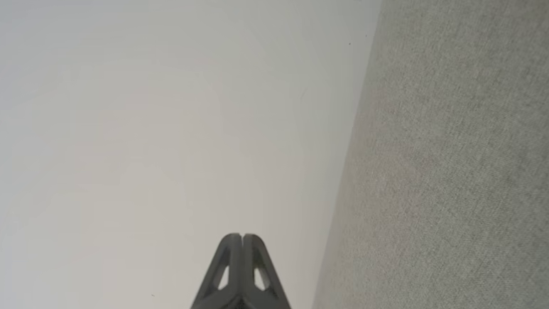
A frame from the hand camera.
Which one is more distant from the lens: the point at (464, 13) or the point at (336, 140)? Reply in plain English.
Of the point at (464, 13) and the point at (336, 140), the more distant from the viewpoint is the point at (336, 140).
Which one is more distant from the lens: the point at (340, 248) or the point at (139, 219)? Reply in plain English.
Of the point at (340, 248) and the point at (139, 219), the more distant from the viewpoint is the point at (139, 219).
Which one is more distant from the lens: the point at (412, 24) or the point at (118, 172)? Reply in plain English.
Of the point at (412, 24) and the point at (118, 172), the more distant from the viewpoint is the point at (118, 172).
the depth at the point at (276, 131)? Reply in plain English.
The distance between the lens and the point at (276, 131) is 548 mm.
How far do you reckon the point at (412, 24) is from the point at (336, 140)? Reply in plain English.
Straight-line distance, the point at (412, 24) to the point at (336, 140): 331 mm.
